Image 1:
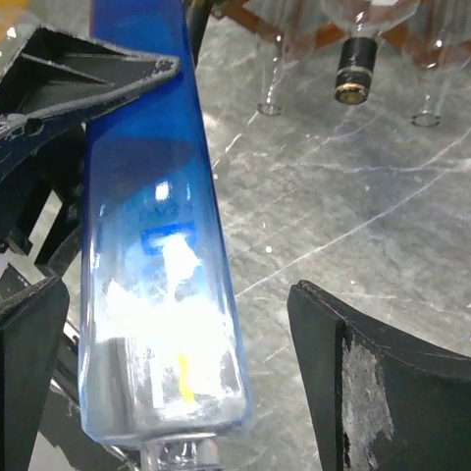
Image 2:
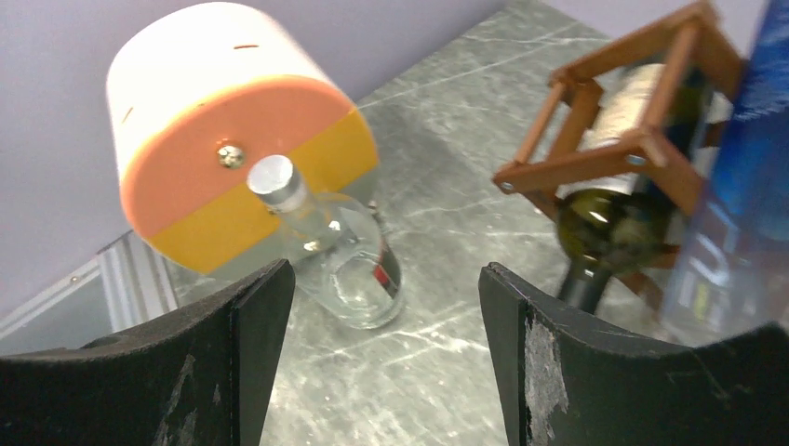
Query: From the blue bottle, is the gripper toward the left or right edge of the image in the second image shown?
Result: left
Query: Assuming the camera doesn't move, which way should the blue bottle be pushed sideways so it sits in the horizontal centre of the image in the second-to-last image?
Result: right
